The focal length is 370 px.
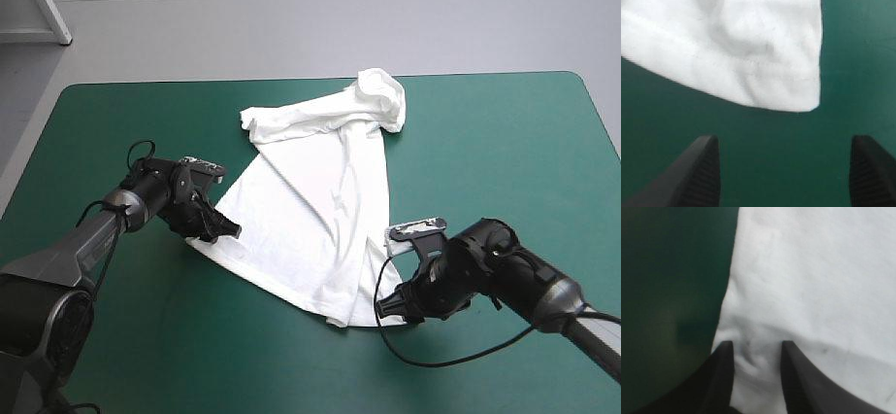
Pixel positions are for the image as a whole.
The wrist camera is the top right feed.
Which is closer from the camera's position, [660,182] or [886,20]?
[660,182]

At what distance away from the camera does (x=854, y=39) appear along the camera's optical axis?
0.570ft

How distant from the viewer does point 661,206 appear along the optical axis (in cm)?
8.3

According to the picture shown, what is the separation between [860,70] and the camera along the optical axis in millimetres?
178

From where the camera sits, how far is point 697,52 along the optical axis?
0.593ft

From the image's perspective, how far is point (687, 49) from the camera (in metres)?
0.18

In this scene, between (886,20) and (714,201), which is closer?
(714,201)

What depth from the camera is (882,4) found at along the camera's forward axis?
0.17m

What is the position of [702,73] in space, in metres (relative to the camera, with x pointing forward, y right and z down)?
(0.183, -0.027, -0.015)

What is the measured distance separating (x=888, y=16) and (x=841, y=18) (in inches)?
0.86

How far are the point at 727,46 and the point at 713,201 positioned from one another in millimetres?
82

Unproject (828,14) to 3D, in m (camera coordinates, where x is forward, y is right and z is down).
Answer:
(0.172, 0.033, -0.042)

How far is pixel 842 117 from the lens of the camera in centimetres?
18.6

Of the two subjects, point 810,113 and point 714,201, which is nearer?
point 714,201

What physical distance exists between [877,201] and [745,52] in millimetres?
102

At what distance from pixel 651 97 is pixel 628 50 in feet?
0.10

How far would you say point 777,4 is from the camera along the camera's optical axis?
0.553 feet

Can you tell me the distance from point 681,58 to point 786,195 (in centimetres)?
9.0

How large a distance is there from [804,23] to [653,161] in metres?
0.11

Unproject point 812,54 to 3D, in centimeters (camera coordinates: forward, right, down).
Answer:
(17.3, 2.5, -2.3)

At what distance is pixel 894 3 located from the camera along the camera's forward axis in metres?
0.17
